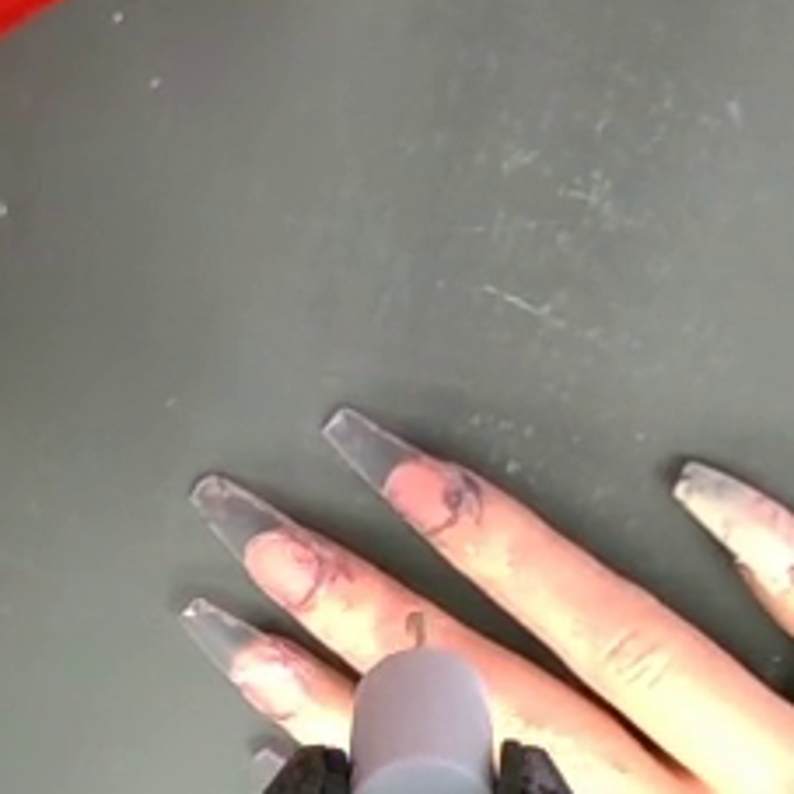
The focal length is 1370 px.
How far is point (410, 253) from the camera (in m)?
0.196
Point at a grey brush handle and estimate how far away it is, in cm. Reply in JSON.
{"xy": [421, 767], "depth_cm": 13.2}
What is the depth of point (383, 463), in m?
0.205
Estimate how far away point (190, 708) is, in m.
0.221
